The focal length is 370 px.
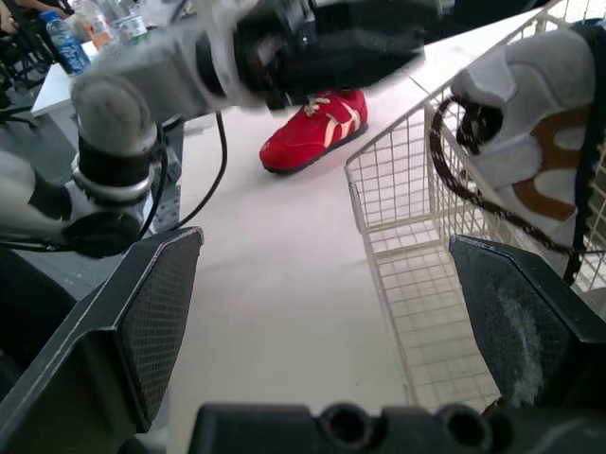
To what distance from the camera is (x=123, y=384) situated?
2.51 inches

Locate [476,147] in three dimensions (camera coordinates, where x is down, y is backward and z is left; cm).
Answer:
(-4.7, -21.8, -10.5)

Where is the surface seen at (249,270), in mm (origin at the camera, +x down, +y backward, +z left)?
(47, -387, 52)

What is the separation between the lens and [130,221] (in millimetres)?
354

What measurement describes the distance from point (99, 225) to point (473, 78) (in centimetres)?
32.2

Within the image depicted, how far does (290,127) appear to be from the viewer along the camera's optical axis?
1.631 ft

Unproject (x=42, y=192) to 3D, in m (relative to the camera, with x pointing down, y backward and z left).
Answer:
(-0.028, -0.318, 0.221)

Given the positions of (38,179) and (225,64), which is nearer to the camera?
(225,64)

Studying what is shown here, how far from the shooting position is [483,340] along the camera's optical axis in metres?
0.083

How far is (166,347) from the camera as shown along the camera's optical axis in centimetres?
7.5

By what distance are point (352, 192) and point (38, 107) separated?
104.0cm

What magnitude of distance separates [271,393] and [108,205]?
220mm

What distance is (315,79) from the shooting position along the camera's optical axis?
203 mm

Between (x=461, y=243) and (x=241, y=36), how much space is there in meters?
0.176

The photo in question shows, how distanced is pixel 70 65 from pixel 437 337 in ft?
4.049

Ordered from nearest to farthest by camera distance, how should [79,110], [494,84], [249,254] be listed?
[494,84]
[79,110]
[249,254]

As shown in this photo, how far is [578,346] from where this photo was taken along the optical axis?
0.189 ft

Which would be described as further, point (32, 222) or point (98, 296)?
point (32, 222)

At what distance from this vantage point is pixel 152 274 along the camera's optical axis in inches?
2.80

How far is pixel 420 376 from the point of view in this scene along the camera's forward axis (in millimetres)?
270

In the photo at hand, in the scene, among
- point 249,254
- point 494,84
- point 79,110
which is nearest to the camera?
point 494,84

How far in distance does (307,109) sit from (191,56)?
272 millimetres

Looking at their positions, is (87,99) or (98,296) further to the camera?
(87,99)
